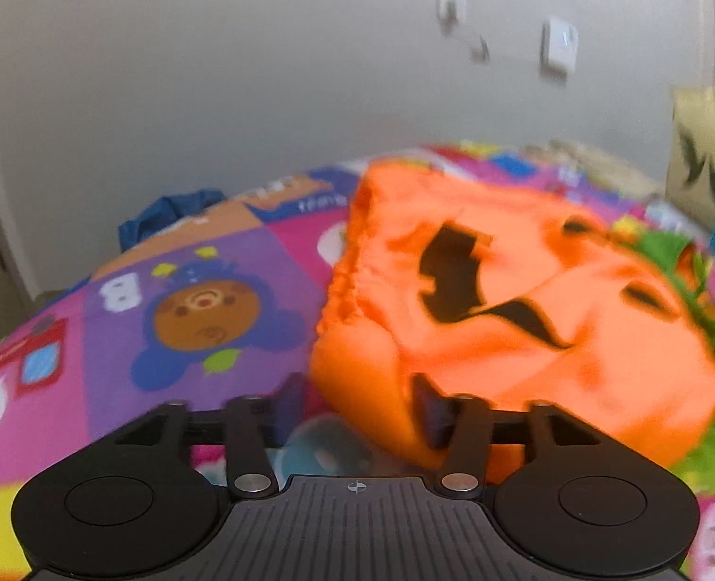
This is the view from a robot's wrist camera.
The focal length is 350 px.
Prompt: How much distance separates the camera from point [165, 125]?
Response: 29.2 in.

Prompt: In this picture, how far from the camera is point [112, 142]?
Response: 28.3 in.

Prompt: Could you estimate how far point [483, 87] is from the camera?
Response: 33.2 in.

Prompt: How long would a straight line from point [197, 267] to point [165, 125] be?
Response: 28.2 in.

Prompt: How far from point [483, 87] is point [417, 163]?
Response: 20.9 in.

